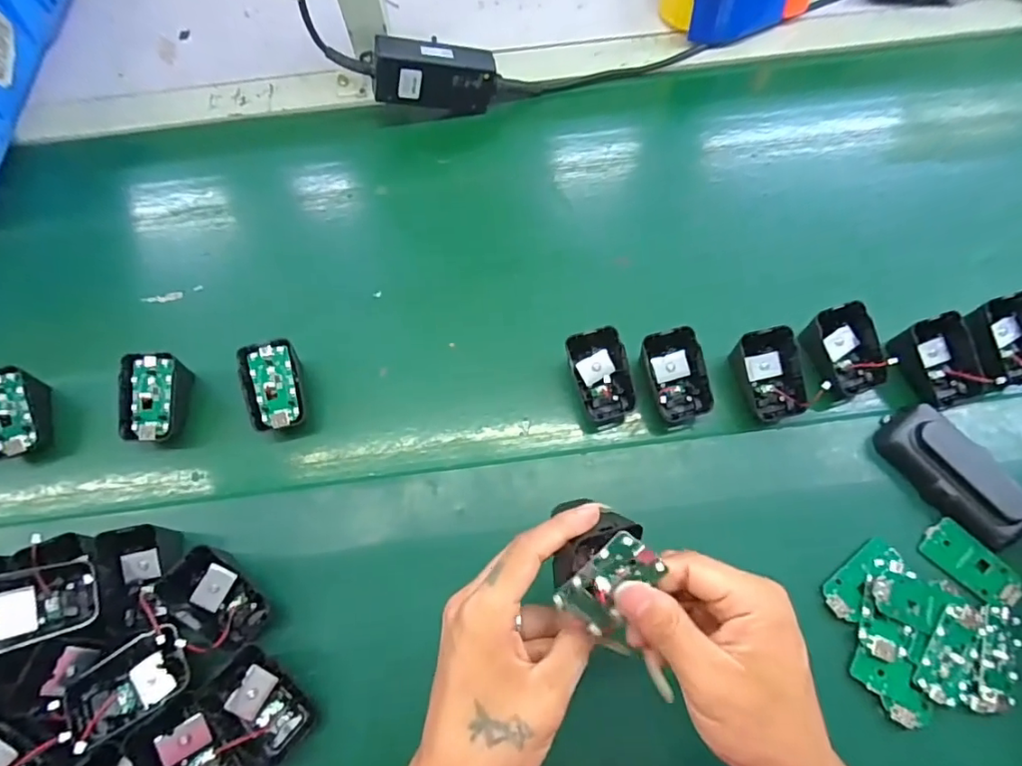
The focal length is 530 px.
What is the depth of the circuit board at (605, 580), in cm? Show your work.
Endpoints: (641, 539), (577, 618)
True size ≈ 5.1 cm
Size in the image = √((641 - 577)² + (618 - 539)²) = 102 px
Depth = focal length × true size / size in the image = 530 × 5.1 / 102 = 26.5 cm
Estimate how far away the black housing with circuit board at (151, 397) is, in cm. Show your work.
Endpoints: (156, 353), (156, 443)
True size ≈ 7.2 cm
Size in the image = 443 - 353 = 90 px
Depth = focal length × true size / size in the image = 530 × 7.2 / 90 = 42.4 cm
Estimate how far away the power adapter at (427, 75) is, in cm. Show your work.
Endpoints: (374, 68), (497, 86)
True size ≈ 12.1 cm
Size in the image = √((497 - 374)² + (86 - 68)²) = 124 px
Depth = focal length × true size / size in the image = 530 × 12.1 / 124 = 51.7 cm
